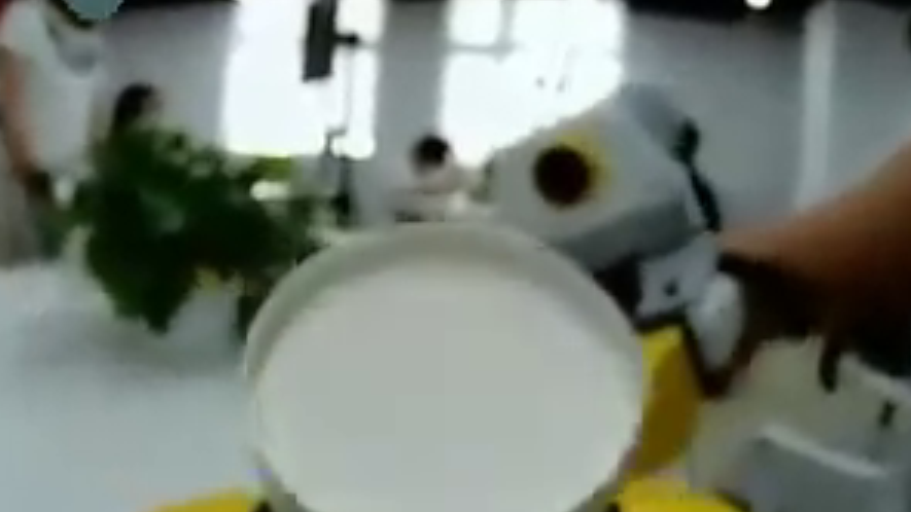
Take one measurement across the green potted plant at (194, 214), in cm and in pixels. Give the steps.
True size ≈ 24.5 cm
Edge pixels: (164, 331), (212, 149)
Size in pixels = √((212 − 164)² + (331 − 149)²) = 188 px
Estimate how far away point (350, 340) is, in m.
0.095
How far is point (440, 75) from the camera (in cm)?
547.0
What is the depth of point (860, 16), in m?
4.119
